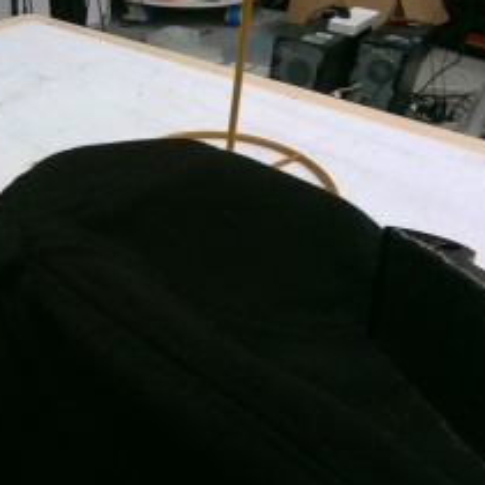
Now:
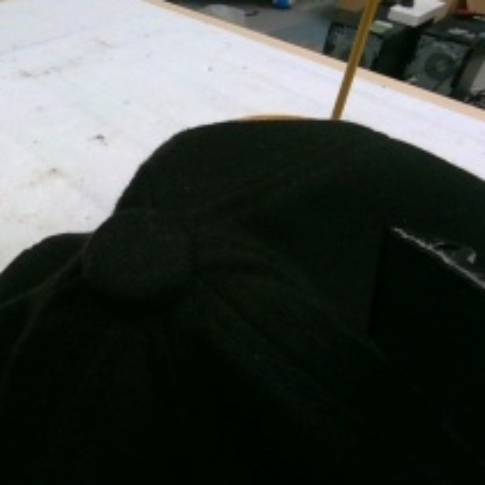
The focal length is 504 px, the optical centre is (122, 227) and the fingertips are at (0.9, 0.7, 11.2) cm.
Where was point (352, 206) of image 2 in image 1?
[180, 204]
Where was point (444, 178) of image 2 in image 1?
[255, 177]
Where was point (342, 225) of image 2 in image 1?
[172, 218]
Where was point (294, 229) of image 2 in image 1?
[131, 225]
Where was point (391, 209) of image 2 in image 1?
[213, 203]
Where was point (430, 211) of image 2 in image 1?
[244, 203]
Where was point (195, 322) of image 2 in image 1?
[29, 289]
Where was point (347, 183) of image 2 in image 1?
[176, 187]
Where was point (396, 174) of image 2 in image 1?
[214, 177]
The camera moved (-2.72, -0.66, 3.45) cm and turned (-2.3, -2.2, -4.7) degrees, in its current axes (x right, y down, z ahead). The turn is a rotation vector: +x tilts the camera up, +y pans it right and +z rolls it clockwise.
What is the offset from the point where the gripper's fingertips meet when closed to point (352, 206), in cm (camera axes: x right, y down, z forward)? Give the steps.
In image 1: (180, 204)
Lens distortion: small
Corrected for the turn = (180, 204) rotated by (2.3, 2.2, 4.7) degrees = (202, 189)
Shift in x = 202 - 352 = -150 px
Pixels from centre = 202 - 122 = 80 px
Depth = (focal length * move right - pixels from centre * move ahead) / shift = (504 * (-2.72) - 80 * 3.45) / (-150) = (-1370.88 - 276) / (-150) = -1646.88 / (-150) = 11.0 cm
Right of the camera = (x - centre x) * depth / focal length = (352 - 122) * 11.0 / 504 = 5.0 cm
Down from the camera = (y - centre y) * depth / focal length = (206 - 227) * 11.0 / 504 = -0.5 cm
Offset = (right, down, depth) - fingertips = (5.0, -0.5, 11.0) - (0.9, 0.7, 11.2) = (4.1, -1.2, -0.2) cm
Between the fingers? maybe
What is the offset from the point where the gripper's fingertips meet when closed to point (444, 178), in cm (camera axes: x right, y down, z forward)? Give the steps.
In image 1: (255, 177)
Lens distortion: small
Corrected for the turn = (255, 177) rotated by (2.3, 2.2, 4.7) degrees = (281, 168)
Shift in x = 281 - 444 = -163 px
Pixels from centre = 281 - 122 = 159 px
Depth = (focal length * move right - pixels from centre * move ahead) / shift = (504 * (-2.72) - 159 * 3.45) / (-163) = (-1370.88 - 548.55) / (-163) = -1919.43 / (-163) = 11.8 cm
Right of the camera = (x - centre x) * depth / focal length = (444 - 122) * 11.8 / 504 = 7.5 cm
Down from the camera = (y - centre y) * depth / focal length = (178 - 227) * 11.8 / 504 = -1.1 cm
Offset = (right, down, depth) - fingertips = (7.5, -1.1, 11.8) - (0.9, 0.7, 11.2) = (6.6, -1.8, 0.6) cm
Between the fingers? no
